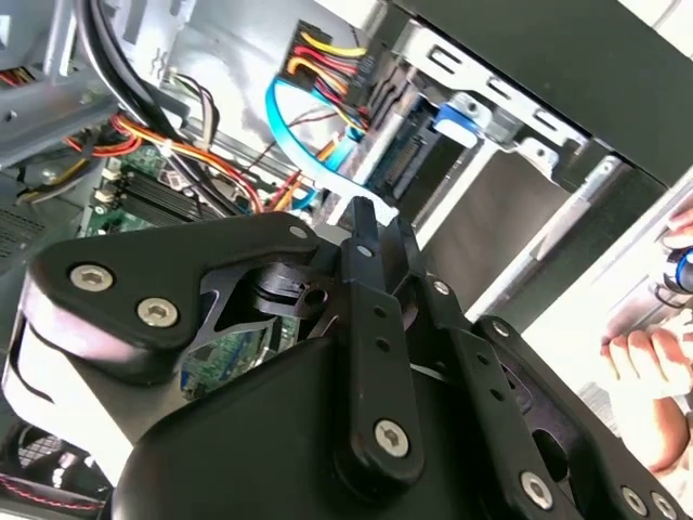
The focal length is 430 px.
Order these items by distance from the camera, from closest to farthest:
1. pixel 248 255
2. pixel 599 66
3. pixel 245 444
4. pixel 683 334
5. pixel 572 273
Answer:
pixel 245 444
pixel 248 255
pixel 599 66
pixel 572 273
pixel 683 334

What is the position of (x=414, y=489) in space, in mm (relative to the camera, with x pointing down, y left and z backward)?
(36, -11, -66)

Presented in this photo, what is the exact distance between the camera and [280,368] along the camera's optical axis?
7.6cm

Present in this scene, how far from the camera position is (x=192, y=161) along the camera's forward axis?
262 mm

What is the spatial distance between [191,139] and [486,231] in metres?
0.227

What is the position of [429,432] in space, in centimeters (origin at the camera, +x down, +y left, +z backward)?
(3.2, -1.5, -7.8)

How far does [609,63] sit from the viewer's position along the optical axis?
0.144 metres

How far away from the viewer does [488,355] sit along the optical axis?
0.315 feet

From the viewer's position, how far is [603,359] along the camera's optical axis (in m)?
0.434

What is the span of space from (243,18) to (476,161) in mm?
206

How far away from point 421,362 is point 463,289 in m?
0.169

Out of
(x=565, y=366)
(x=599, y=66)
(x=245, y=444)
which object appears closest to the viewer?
(x=245, y=444)

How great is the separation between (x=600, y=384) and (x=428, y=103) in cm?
40.4

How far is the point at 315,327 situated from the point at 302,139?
25.0cm

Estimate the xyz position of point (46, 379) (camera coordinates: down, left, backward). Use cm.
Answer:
(2.1, 5.1, -7.1)

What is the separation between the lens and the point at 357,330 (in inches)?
3.29

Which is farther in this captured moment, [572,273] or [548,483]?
[572,273]

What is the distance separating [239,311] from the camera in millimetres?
108

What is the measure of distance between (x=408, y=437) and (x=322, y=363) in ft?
0.074

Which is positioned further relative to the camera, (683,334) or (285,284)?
(683,334)

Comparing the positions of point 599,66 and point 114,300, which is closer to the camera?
point 114,300

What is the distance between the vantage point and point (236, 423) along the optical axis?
0.206 ft

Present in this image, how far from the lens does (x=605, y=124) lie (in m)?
0.154
